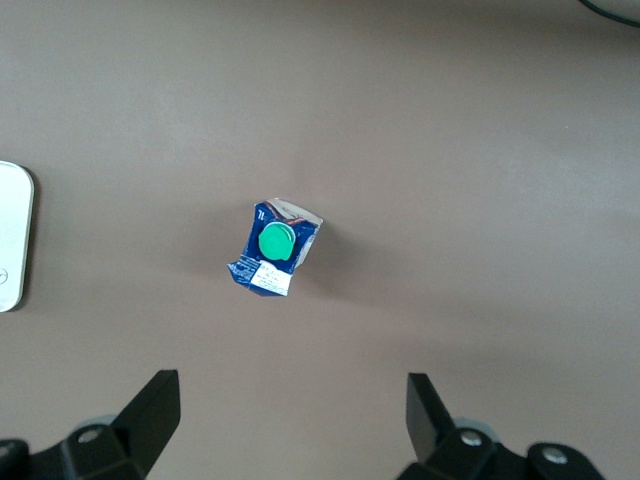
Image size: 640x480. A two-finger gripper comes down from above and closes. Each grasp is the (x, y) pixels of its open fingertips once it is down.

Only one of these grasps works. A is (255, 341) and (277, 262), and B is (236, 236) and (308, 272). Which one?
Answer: B

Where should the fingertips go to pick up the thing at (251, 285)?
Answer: [[238, 237], [307, 269]]

